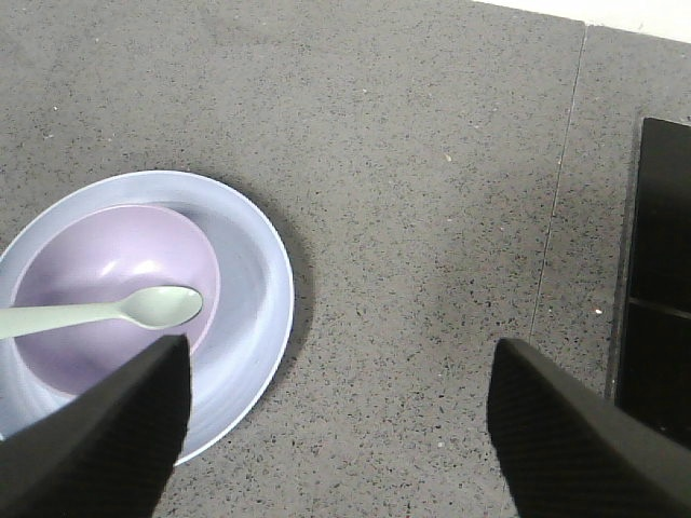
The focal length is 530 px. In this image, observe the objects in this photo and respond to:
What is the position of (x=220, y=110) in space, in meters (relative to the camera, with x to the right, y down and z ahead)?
(-0.117, -0.123, 0.494)

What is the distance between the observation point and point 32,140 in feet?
1.587

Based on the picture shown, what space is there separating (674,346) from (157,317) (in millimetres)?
369

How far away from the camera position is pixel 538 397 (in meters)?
0.095

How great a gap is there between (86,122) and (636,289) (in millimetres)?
486

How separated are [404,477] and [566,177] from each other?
0.902 feet

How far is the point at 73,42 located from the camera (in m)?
0.544

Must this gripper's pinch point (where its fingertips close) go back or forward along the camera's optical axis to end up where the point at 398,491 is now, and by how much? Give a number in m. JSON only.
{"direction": "forward", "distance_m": 0.223}

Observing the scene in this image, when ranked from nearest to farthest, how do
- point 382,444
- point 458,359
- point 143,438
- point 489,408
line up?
point 143,438, point 489,408, point 382,444, point 458,359

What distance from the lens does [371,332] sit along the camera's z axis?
39.2cm

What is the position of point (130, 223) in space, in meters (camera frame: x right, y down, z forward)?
(-0.161, -0.014, 0.398)

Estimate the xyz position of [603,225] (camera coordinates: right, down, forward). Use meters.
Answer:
(0.205, -0.015, 0.429)

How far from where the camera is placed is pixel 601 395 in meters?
0.369

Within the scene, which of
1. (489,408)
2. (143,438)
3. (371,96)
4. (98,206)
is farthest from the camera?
(371,96)

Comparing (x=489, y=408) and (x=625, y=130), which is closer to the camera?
(x=489, y=408)

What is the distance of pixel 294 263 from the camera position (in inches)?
16.51

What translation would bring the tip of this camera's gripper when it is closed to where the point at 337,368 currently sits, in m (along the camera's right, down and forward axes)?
(-0.007, 0.060, 0.260)

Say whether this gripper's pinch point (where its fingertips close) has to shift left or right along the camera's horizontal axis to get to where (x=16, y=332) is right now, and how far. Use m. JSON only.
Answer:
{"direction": "left", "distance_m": 0.188}

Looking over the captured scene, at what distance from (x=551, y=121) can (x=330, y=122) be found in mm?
197

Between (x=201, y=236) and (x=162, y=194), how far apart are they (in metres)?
0.093

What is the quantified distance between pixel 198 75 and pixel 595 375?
16.96 inches

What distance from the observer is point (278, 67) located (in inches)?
20.42

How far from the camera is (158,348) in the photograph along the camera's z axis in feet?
0.350

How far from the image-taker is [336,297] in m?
0.406

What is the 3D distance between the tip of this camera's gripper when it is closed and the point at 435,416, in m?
0.266

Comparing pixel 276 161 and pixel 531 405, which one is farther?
pixel 276 161

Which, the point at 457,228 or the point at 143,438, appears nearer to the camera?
the point at 143,438
